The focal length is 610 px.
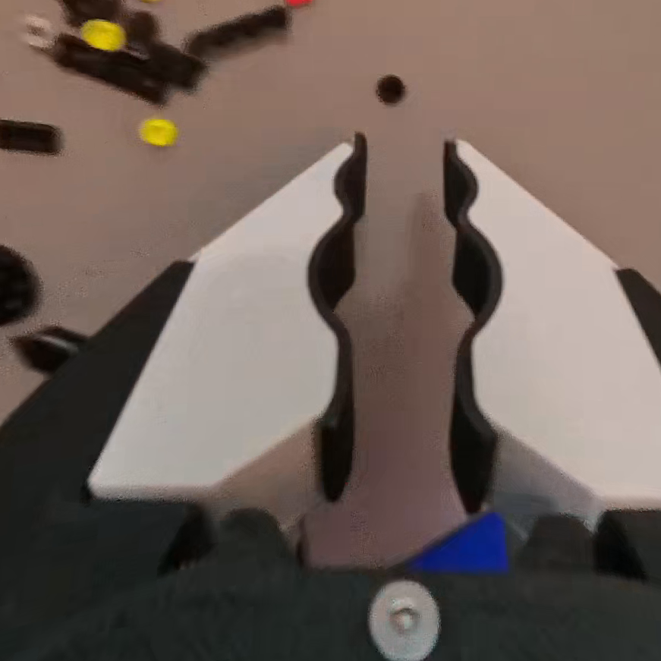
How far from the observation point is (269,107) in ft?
0.58

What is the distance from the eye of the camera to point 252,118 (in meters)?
0.18

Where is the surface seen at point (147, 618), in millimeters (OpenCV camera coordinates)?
(-14, 22, 59)

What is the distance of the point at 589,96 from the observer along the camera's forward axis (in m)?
0.18

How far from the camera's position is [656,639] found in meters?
0.05

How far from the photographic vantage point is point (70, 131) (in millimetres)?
179

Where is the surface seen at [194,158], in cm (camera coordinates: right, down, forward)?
(-4.1, -5.5, 18.7)

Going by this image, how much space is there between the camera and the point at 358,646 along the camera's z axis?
0.06 meters

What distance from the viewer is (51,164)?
18.6 cm

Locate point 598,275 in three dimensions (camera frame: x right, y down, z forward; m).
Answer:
(0.041, -0.009, 0.088)

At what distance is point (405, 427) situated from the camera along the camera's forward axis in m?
0.27

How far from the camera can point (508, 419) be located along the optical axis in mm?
73
